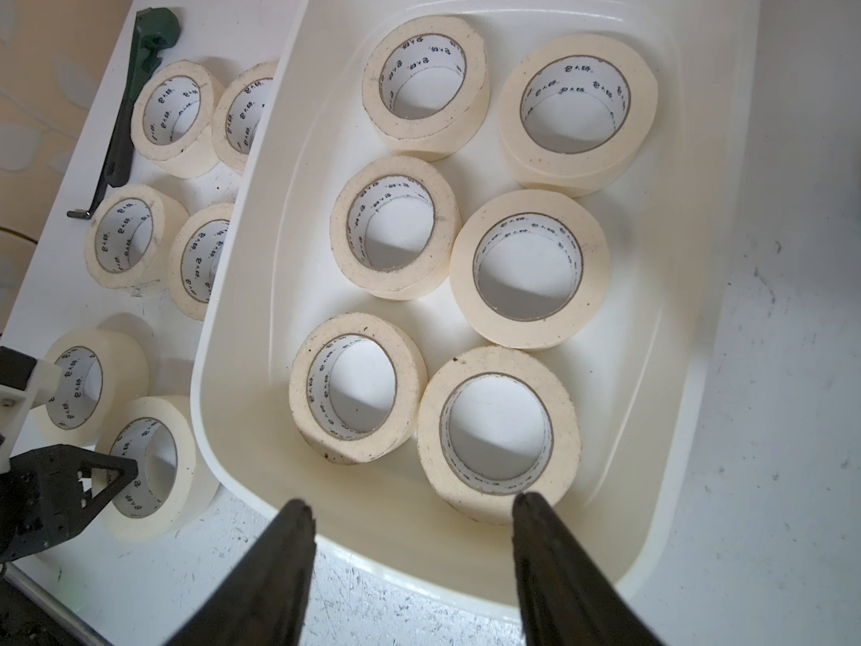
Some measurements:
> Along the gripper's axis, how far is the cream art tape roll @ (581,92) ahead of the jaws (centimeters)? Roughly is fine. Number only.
31
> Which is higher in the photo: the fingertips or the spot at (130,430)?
the spot at (130,430)
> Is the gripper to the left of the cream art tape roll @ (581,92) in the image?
yes
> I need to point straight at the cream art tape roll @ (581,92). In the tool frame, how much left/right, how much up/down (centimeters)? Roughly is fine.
right by 15, up by 11
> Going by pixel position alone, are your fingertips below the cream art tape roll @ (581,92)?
yes
